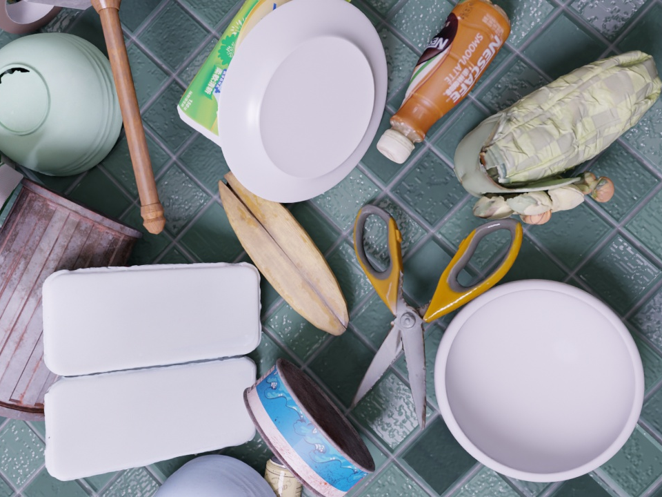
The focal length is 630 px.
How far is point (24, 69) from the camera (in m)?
0.67
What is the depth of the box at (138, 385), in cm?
58.4
